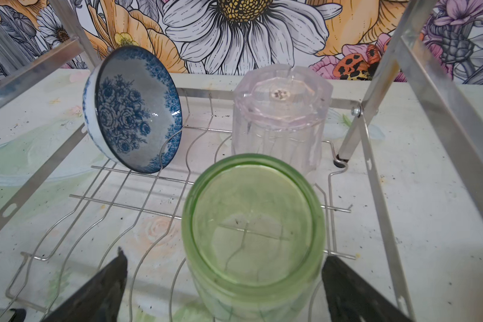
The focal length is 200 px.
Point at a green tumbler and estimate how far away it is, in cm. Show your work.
Pixel: (269, 260)
Edges: (182, 237), (325, 237)
Span in pixels = 325 - 182 = 143 px
Real span ~ 5.8 cm
Depth = focal length * real span / span in pixels = 200 * 5.8 / 143 = 8.1 cm
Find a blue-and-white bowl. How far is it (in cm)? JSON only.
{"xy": [132, 105], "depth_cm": 24.2}
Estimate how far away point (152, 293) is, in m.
0.197
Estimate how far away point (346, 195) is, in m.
0.243
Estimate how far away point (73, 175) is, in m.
0.297
